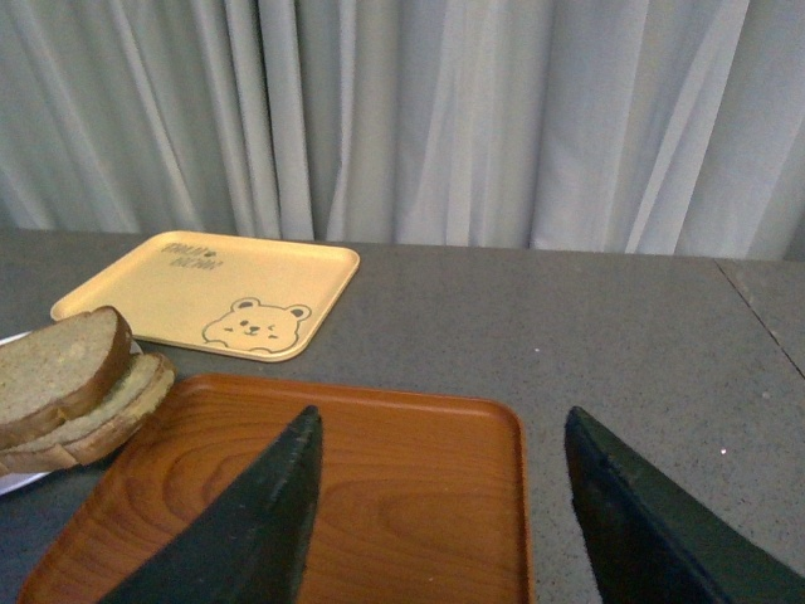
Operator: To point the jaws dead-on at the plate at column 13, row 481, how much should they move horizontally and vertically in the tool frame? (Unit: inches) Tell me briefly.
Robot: You'd move 11.5 in to the left and 8.7 in down.
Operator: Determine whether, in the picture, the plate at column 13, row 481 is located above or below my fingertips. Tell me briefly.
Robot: In the picture, the plate at column 13, row 481 is below the fingertips.
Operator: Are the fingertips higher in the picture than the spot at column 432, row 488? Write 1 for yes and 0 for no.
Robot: 1.
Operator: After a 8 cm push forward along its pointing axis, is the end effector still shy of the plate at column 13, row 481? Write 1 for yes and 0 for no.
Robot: 1
